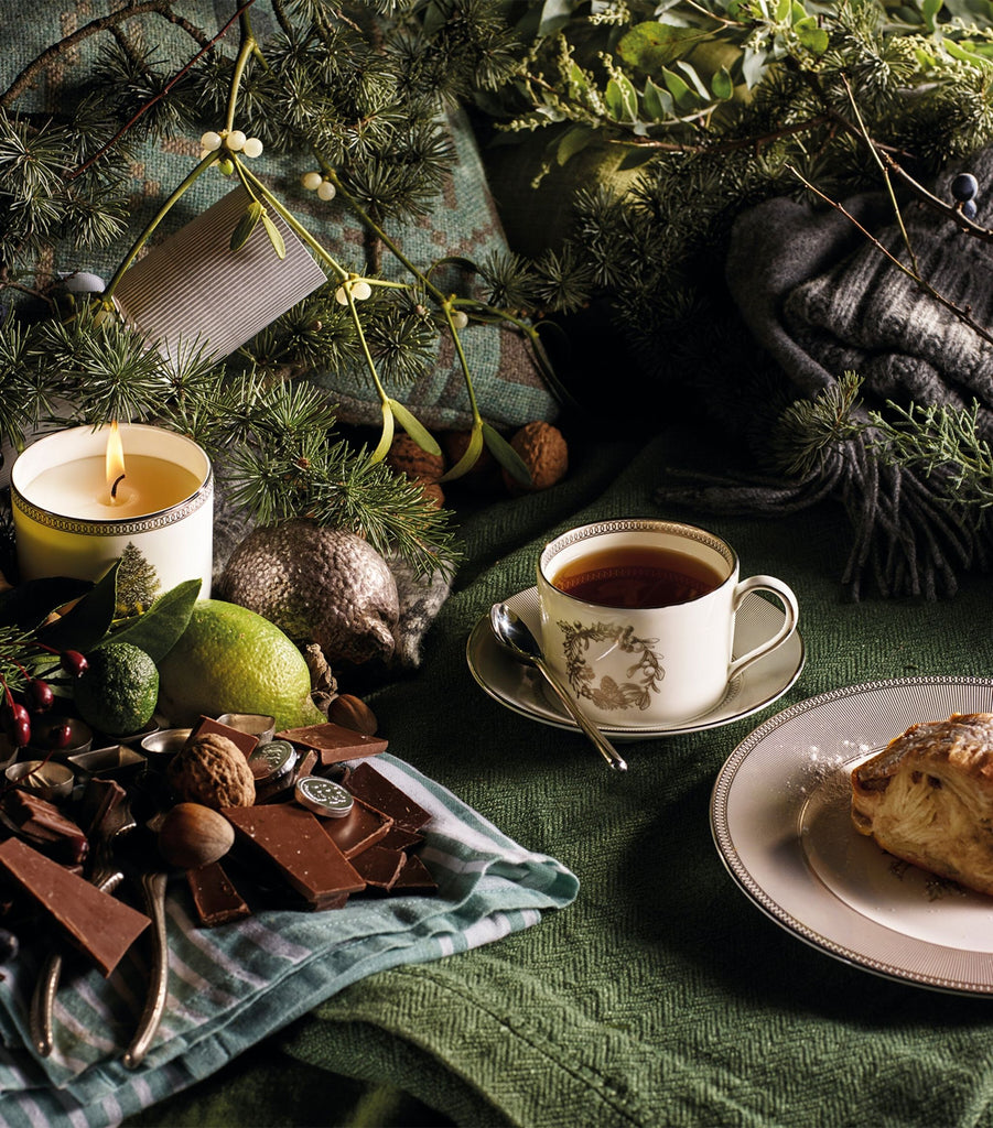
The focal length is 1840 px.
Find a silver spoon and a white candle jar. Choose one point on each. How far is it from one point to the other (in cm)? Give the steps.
Silver spoon: at (536, 659), depth ≈ 80.7 cm
White candle jar: at (123, 519), depth ≈ 76.7 cm
Difference across the image ≈ 18.3 cm
Depth difference = 80.7 − 76.7 = 4.0 cm
Total distance = √(difference across the image² + depth difference²) = √(18.3² + 4.0²) = 18.7 cm
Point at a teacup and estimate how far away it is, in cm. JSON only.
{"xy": [648, 618], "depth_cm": 76.3}
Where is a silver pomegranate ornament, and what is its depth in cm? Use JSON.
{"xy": [317, 588], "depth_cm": 83.6}
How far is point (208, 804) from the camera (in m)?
0.701
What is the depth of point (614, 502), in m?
0.980
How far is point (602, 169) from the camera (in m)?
1.063
